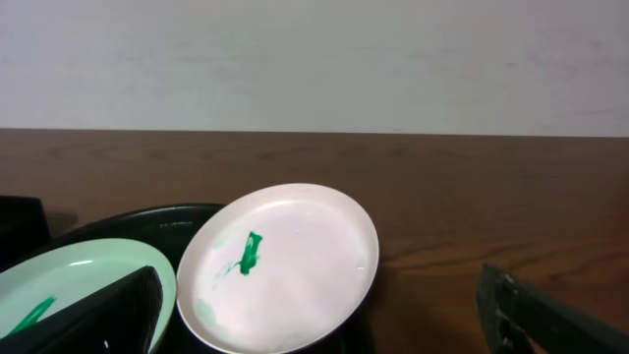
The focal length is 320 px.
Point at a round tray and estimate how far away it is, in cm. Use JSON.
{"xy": [162, 226], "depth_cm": 36.4}
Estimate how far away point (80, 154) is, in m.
0.545
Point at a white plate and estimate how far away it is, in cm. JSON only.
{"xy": [267, 311], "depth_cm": 25.9}
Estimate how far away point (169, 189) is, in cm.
44.7
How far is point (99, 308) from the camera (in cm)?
7.0
